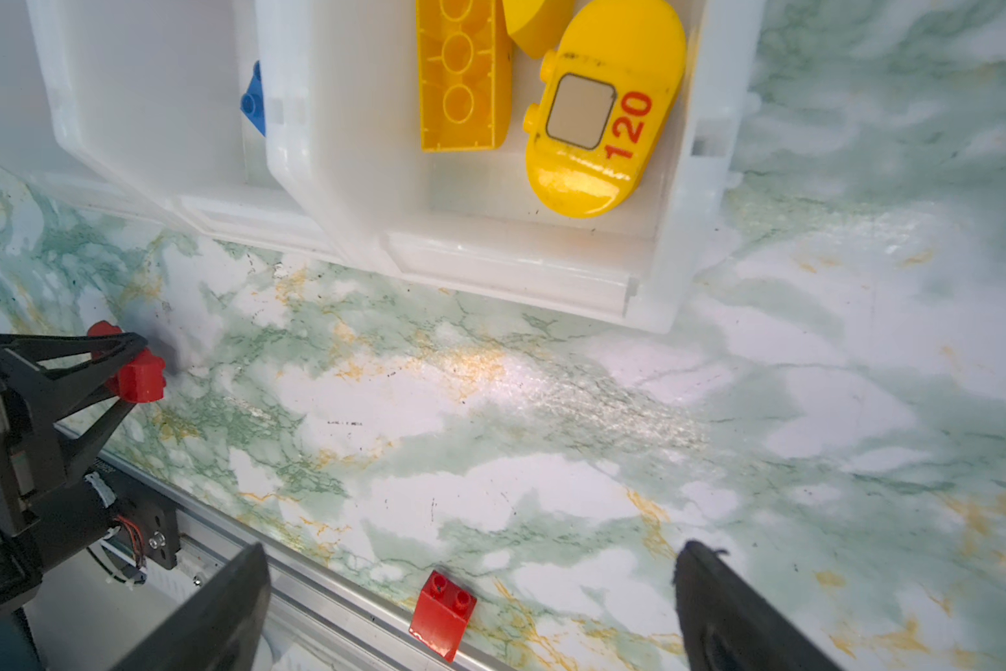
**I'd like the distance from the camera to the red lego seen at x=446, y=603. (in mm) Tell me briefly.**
Maybe 255 mm.

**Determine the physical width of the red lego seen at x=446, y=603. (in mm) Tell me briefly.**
Something like 31 mm.

